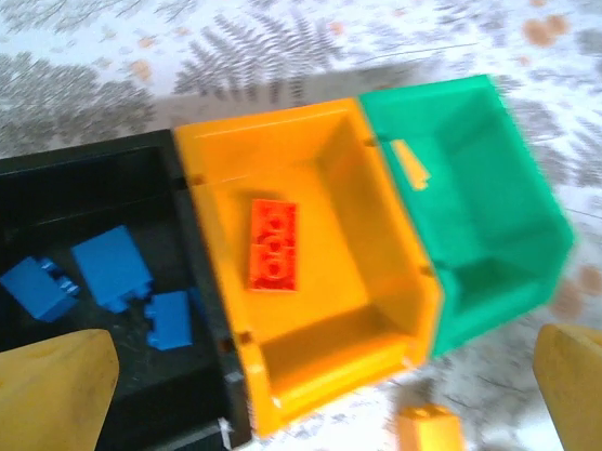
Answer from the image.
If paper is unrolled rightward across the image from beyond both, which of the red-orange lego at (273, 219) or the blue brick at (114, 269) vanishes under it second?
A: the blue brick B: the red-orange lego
B

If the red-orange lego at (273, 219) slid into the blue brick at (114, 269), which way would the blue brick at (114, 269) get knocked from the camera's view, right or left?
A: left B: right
A

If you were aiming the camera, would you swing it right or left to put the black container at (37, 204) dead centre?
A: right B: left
B

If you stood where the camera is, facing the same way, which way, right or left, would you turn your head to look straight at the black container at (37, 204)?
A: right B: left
B

